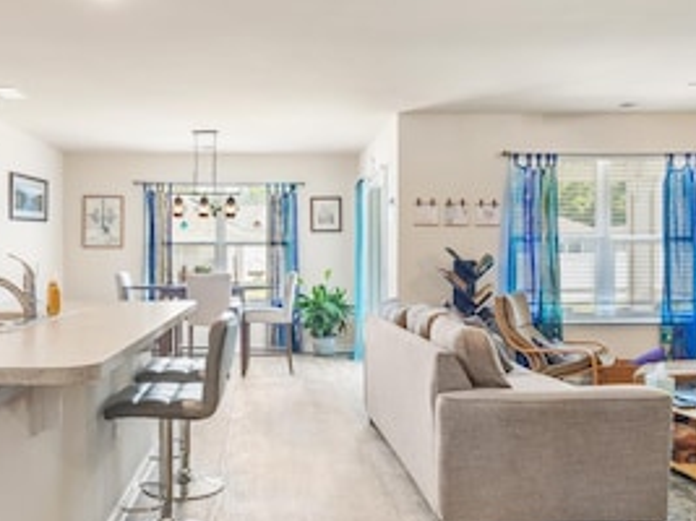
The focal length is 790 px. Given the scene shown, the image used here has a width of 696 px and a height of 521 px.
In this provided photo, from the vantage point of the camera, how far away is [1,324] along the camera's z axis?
9.33 ft

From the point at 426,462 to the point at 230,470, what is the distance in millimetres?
1187

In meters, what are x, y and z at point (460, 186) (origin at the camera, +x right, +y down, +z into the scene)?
(0.93, -0.63, 6.80)

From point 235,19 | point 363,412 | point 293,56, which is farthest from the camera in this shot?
point 363,412

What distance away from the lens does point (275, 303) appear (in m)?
9.27

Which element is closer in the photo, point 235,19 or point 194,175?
point 235,19

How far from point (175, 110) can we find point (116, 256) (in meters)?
3.21

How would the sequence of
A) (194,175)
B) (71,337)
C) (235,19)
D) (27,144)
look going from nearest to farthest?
(71,337)
(235,19)
(27,144)
(194,175)

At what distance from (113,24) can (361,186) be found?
16.9 feet

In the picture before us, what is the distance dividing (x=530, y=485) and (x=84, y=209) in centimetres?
706

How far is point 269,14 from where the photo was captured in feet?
13.0

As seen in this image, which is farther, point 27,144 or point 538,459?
point 27,144

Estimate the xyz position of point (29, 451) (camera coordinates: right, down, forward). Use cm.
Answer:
(-89, 53, 212)

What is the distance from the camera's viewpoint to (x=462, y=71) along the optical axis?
527cm

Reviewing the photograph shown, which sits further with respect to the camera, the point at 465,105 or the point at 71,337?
the point at 465,105

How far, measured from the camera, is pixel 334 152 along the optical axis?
9260mm

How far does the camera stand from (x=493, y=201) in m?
6.85

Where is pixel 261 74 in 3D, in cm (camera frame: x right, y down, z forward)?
(-59, -124, 522)

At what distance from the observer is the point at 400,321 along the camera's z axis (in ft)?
15.7

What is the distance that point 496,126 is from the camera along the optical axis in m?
6.89

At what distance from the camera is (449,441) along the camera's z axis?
3356 millimetres

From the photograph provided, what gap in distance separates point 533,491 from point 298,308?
5618 millimetres

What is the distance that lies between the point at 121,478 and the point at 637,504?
223 cm
